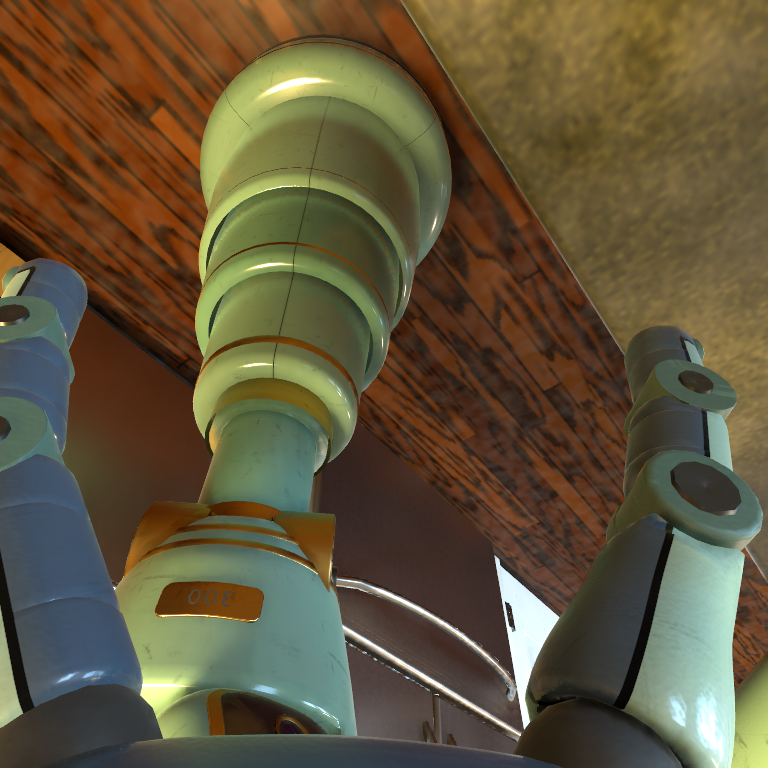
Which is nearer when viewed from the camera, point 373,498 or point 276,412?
point 276,412

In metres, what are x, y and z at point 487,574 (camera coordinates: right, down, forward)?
(0.318, 0.585, 1.705)

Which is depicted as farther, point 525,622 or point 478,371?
point 525,622

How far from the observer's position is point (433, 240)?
1.097 meters

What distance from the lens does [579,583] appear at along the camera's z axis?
217.7 cm

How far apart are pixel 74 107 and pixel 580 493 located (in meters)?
1.716

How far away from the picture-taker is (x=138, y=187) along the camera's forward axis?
1.193 m

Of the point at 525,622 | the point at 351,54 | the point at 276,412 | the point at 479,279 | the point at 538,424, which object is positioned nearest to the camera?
the point at 276,412

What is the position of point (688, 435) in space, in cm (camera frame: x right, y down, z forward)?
(3.8, 0.6, 6.9)

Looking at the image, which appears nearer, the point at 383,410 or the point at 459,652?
the point at 459,652

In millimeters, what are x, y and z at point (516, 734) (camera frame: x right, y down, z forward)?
(333, 881, 1396)

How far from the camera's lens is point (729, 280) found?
1.018 ft

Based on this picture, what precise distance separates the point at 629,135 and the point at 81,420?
3.683 feet

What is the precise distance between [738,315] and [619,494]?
166.3 centimetres

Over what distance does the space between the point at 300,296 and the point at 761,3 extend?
436 millimetres

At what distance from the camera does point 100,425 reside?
1.134 m

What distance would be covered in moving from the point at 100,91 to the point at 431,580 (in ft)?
4.277

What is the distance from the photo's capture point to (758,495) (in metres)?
0.428

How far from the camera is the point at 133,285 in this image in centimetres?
134.4

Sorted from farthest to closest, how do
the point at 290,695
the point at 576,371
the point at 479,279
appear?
the point at 576,371
the point at 479,279
the point at 290,695

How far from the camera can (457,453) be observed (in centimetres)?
171.2

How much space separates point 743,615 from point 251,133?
2.633 metres

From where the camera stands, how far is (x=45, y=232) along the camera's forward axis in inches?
49.57
